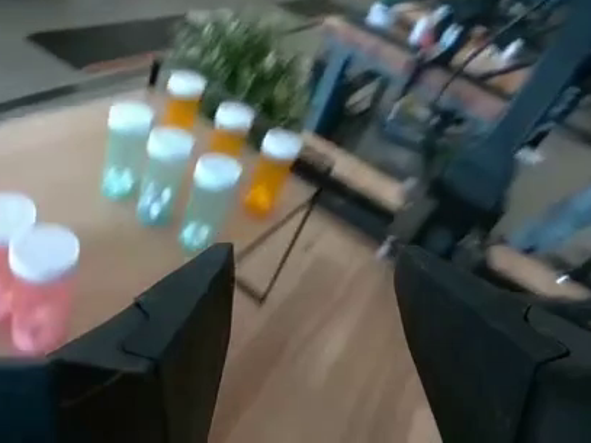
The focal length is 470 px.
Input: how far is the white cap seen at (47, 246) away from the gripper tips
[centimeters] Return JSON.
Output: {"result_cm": 13.6}
